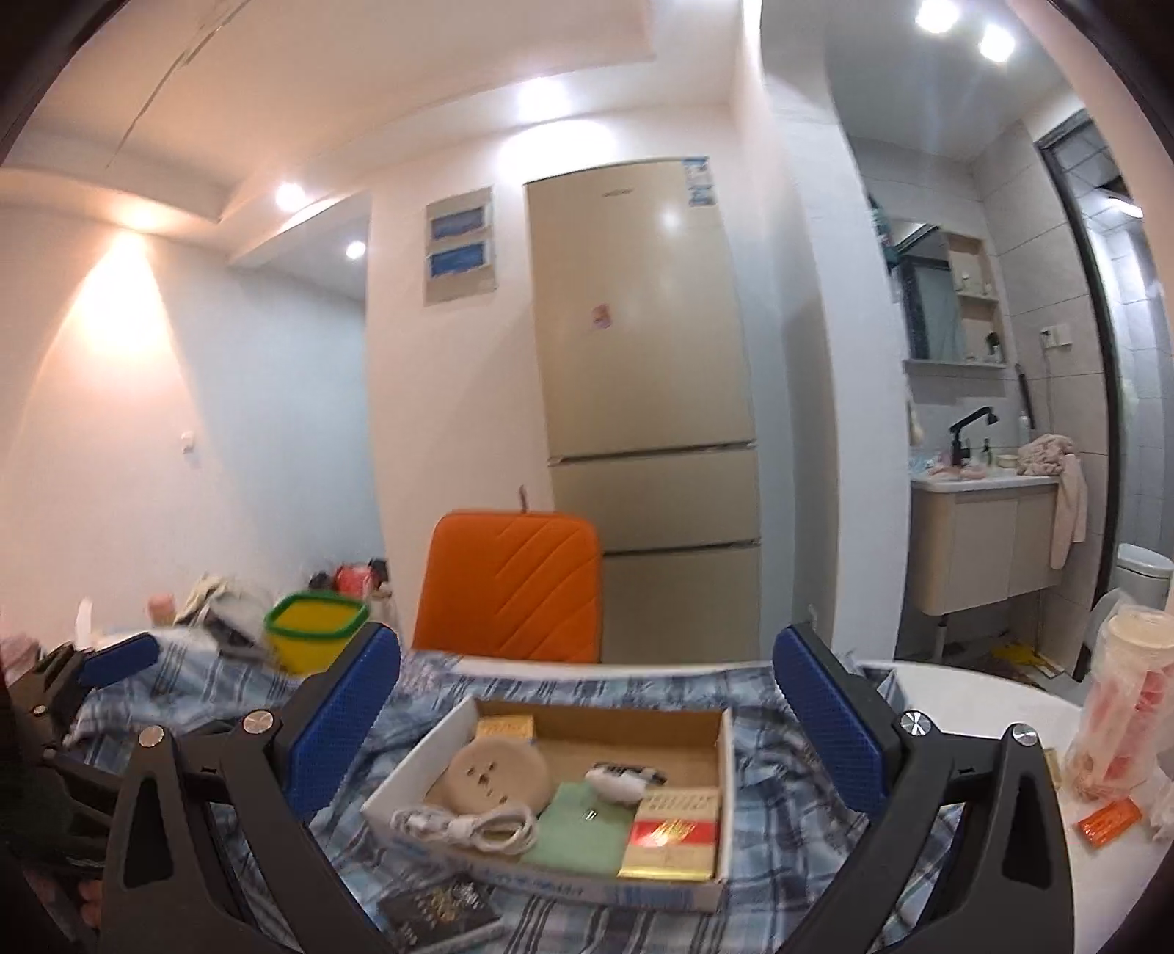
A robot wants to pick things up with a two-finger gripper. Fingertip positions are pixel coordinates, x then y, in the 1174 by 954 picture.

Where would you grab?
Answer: [[440, 821], [553, 843]]

